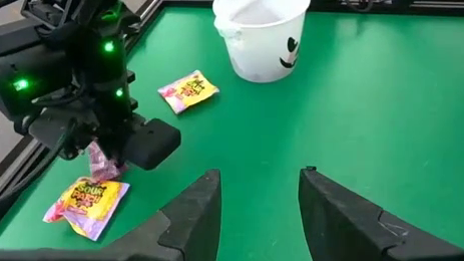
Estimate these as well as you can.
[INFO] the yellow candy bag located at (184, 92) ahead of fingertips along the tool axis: 0.420 metres
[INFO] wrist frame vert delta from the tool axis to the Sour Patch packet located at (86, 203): 0.175 metres down
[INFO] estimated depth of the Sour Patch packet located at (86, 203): 0.406 metres
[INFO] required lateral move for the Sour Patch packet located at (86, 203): Left
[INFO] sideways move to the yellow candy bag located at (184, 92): 0.087 metres left
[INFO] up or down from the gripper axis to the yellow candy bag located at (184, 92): Down
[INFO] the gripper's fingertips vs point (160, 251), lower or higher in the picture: Higher
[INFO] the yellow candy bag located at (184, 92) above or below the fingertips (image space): Above
